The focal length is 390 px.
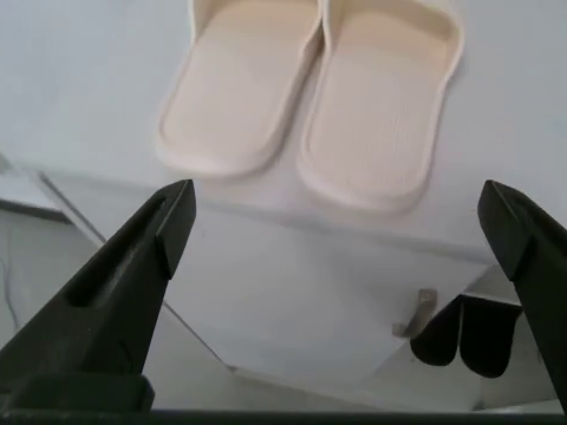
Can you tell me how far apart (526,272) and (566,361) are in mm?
25

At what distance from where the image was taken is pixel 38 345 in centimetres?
7.0

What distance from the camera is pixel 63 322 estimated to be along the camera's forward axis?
7.4cm

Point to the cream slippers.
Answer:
(321, 96)

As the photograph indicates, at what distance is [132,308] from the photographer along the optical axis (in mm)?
87

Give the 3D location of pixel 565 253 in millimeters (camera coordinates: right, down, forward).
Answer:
(68, 10, 87)

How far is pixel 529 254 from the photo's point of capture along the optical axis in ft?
0.31

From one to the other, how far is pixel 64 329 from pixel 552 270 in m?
0.10

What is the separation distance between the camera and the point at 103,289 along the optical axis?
0.09 m

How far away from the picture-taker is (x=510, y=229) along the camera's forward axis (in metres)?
0.10

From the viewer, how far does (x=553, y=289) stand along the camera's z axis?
85mm

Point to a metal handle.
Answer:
(415, 318)

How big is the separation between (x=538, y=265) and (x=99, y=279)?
0.10m

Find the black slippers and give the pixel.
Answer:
[474,331]

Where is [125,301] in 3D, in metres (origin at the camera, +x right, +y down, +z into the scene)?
(-0.033, 0.019, 0.083)

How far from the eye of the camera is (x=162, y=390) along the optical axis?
789mm
